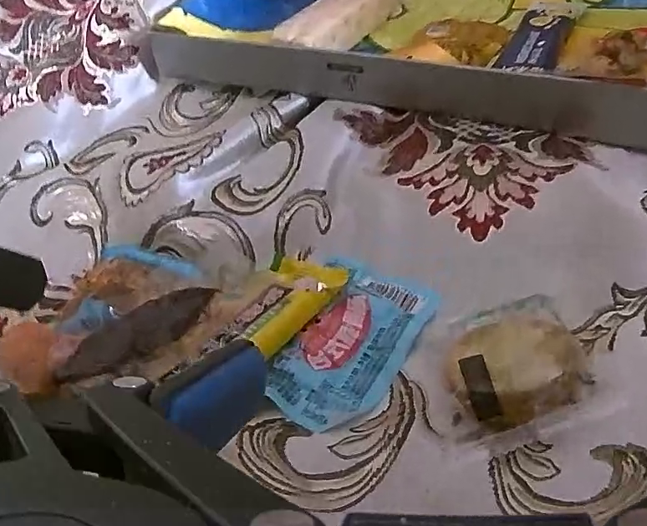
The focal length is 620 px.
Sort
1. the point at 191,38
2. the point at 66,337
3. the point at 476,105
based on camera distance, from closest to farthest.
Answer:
the point at 66,337, the point at 476,105, the point at 191,38

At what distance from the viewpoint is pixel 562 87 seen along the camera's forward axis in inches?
10.96

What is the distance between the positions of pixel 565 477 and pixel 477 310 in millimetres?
88

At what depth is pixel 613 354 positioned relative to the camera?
0.743ft

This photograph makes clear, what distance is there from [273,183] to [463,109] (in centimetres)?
10.7

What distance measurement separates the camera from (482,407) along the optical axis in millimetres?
207

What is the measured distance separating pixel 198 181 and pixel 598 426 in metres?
0.230

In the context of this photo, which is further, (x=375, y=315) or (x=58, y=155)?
(x=58, y=155)

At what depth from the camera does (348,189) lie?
0.319 m

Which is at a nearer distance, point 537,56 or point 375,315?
point 375,315

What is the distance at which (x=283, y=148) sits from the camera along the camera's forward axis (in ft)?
1.108

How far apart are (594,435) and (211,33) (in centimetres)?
37.6

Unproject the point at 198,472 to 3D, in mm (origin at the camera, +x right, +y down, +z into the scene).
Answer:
(-16, 25, 71)

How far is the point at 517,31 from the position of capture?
1.252ft

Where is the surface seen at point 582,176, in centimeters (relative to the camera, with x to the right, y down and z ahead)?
(11.9, -3.9, 27.0)

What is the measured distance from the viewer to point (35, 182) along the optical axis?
14.26 inches

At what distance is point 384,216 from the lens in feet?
0.999

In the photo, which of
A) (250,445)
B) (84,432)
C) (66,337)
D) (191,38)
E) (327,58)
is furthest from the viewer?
(191,38)

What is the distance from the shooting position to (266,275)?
298mm

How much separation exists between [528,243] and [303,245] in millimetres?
109

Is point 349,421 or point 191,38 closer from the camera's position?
point 349,421

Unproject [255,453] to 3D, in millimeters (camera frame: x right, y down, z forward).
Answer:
(-26, 67, 216)

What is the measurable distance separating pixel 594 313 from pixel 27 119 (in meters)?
0.371
